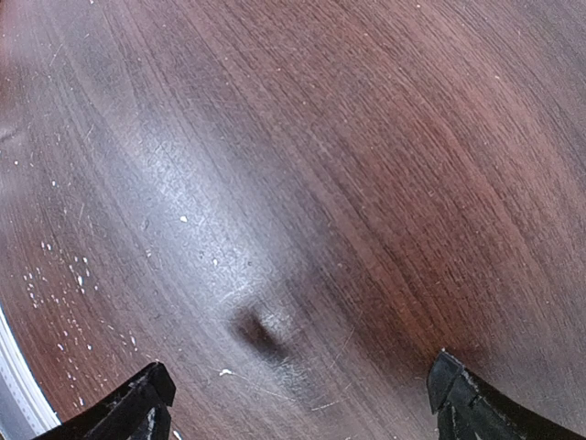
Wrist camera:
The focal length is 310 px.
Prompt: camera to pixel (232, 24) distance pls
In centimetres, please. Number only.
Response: 10.6

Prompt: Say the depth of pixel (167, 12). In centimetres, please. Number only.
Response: 11.5

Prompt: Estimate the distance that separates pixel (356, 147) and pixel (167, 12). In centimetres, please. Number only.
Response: 11.0

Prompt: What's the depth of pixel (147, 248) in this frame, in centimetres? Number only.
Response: 12.6

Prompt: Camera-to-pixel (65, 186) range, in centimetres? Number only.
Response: 14.4

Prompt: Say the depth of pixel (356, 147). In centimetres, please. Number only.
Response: 9.7

